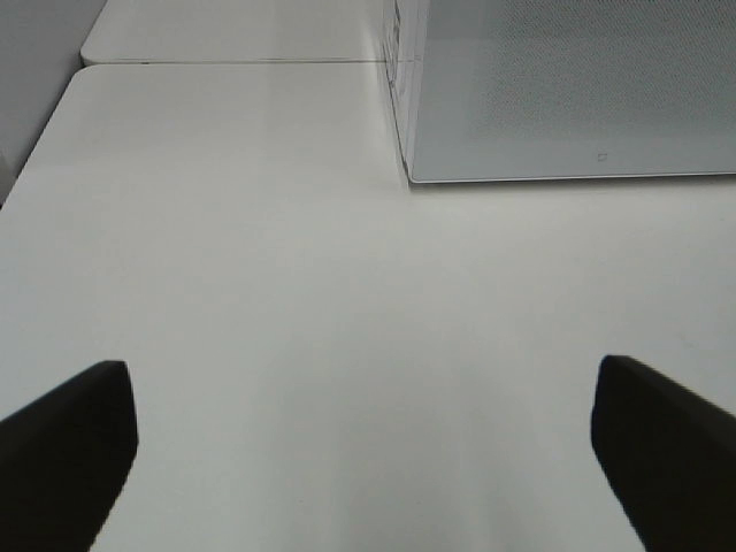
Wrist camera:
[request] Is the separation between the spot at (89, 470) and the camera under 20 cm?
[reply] yes
